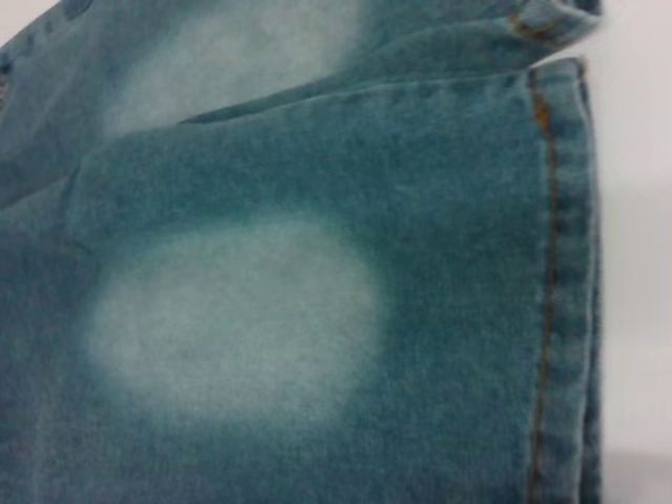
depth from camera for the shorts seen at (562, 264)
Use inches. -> approx. 8.4 in
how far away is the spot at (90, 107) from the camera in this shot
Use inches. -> approx. 15.0 in
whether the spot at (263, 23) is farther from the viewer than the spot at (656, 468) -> yep
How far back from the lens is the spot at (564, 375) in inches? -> approx. 8.1 in
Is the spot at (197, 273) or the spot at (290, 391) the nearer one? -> the spot at (290, 391)
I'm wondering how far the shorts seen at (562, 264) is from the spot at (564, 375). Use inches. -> approx. 1.4 in
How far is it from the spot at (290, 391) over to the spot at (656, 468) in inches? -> approx. 5.4 in
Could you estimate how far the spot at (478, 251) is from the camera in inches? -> approx. 9.1 in
